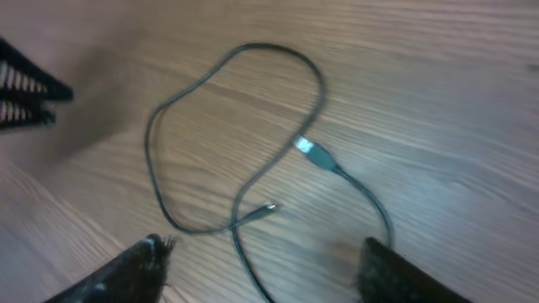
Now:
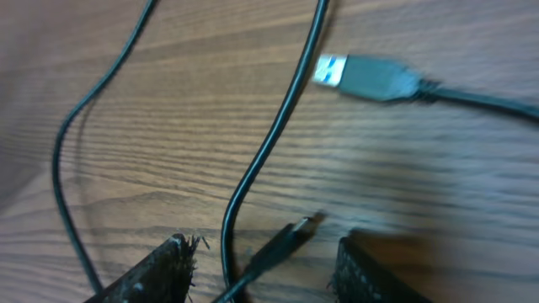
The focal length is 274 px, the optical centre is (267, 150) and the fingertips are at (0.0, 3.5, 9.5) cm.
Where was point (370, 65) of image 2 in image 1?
[320, 150]
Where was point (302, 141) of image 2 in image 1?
[283, 171]
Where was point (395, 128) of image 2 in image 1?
[322, 179]
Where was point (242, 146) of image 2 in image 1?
[254, 162]
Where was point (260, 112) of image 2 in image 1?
[268, 149]
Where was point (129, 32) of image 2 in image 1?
[205, 68]
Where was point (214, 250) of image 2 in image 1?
[229, 206]
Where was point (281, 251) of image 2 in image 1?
[259, 215]
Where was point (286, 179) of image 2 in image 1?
[271, 185]
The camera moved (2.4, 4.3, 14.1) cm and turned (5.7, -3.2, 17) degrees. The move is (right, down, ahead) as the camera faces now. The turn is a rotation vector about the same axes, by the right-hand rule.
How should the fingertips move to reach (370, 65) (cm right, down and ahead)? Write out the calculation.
Same point in image 1: (320, 150)
Lens distortion: small
Corrected for the turn = (320, 150) rotated by (-5.7, 3.2, -17) degrees = (338, 159)
Shift in y = 159 - 65 = 94 px
Pixels from centre = 159 - 150 = 9 px
Depth = (focal length * move down - pixels from centre * move ahead) / shift = (274 * 4.3 - 9 * 14.1) / 94 = (1178.2 - 126.9) / 94 = 1051.3 / 94 = 11.2 cm
Right of the camera = (x - centre x) * depth / focal length = (370 - 267) * 11.2 / 274 = 4.2 cm
Down from the camera = (y - centre y) * depth / focal length = (65 - 150) * 11.2 / 274 = -3.5 cm
From the fingertips = (right, down, depth) - fingertips = (4.2, -3.5, 11.2) - (0.0, 3.5, 9.5) = (4.2, -7.0, 1.7) cm
Would the fingertips close on that exact spot? no
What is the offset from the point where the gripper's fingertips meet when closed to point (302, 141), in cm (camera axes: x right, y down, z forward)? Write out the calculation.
Same point in image 1: (283, 171)
Lens distortion: small
Corrected for the turn = (283, 171) rotated by (-5.7, 3.2, -17) degrees = (308, 191)
Shift in y = 191 - 141 = 50 px
Pixels from centre = 191 - 150 = 41 px
Depth = (focal length * move down - pixels from centre * move ahead) / shift = (274 * 4.3 - 41 * 14.1) / 50 = (1178.2 - 578.1) / 50 = 600.1 / 50 = 12.0 cm
Right of the camera = (x - centre x) * depth / focal length = (302 - 267) * 12.0 / 274 = 1.5 cm
Down from the camera = (y - centre y) * depth / focal length = (141 - 150) * 12.0 / 274 = -0.4 cm
From the fingertips = (right, down, depth) - fingertips = (1.5, -0.4, 12.0) - (0.0, 3.5, 9.5) = (1.5, -3.9, 2.5) cm
Would the fingertips close on that exact spot? no
